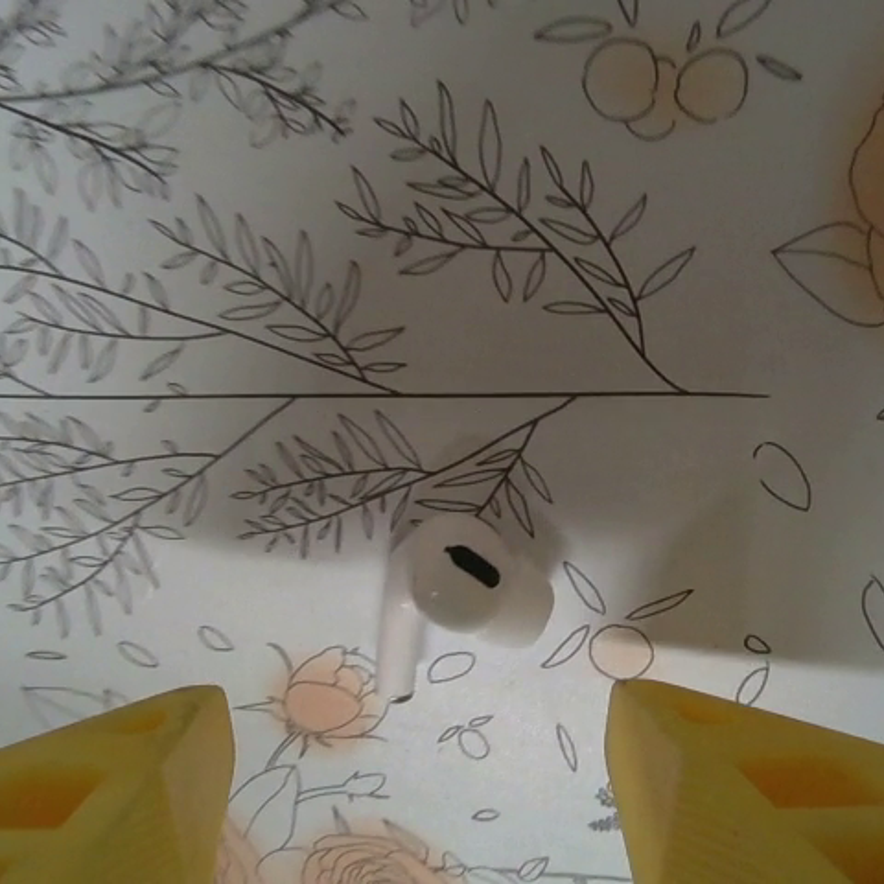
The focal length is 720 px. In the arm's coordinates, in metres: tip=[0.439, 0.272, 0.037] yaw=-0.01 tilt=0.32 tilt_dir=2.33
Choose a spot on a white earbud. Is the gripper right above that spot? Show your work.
White earbud: at (455, 579)
Where the gripper would land: (445, 646)
Gap right in the image: about 0.004 m
Gap up in the image: about 0.016 m
Image right, in the arm's axes = (cos(yaw), sin(yaw)) = (cos(-0.01), sin(-0.01)) = (1.000, -0.010)
Image up, in the arm's axes = (-sin(yaw), cos(yaw)) = (0.010, 1.000)
Move = gap right * image right + gap up * image up = 0.004 * (1.000, -0.010) + 0.016 * (0.010, 1.000) = (0.004, 0.016) m
Goal = tip + move = (0.439, 0.272) + (0.004, 0.016) = (0.443, 0.288) m
Distance to move = sqrt(0.004^2 + 0.016^2) = 0.016 m
Lined up (within 0.02 m)? 0.016 < 0.02, so yes
